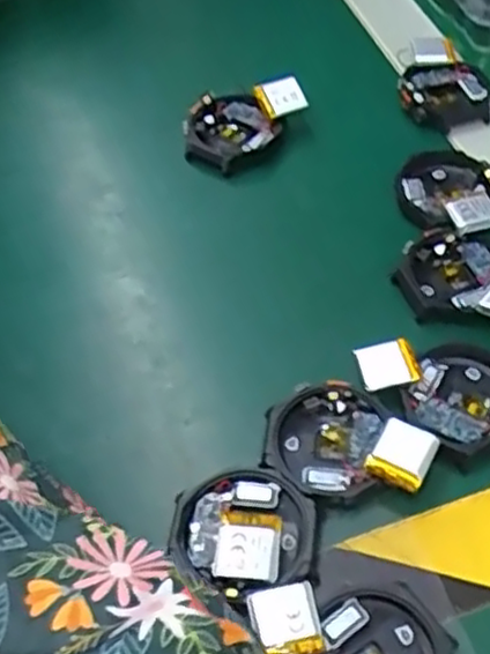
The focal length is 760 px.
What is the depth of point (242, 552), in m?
0.266
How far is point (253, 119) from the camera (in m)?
0.391
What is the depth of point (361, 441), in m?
0.286
